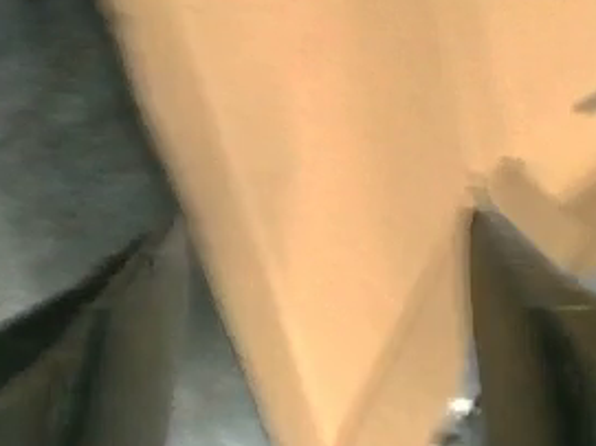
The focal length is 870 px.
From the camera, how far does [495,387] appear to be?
134mm

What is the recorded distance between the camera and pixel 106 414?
107 mm

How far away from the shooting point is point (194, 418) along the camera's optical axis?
0.755 ft

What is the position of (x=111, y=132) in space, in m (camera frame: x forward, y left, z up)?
(0.199, 0.043, 0.021)

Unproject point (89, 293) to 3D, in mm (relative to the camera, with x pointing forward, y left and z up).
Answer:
(110, 26, -9)

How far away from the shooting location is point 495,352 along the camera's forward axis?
0.441 ft

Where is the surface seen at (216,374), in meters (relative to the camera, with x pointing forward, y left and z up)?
(0.234, 0.021, -0.039)

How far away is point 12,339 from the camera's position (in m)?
0.10

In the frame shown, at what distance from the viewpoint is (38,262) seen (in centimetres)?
19.1

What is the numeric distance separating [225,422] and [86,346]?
14.5cm

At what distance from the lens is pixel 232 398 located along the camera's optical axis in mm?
239

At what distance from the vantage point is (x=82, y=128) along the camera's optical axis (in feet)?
0.64

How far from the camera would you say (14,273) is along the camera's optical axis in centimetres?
18.7
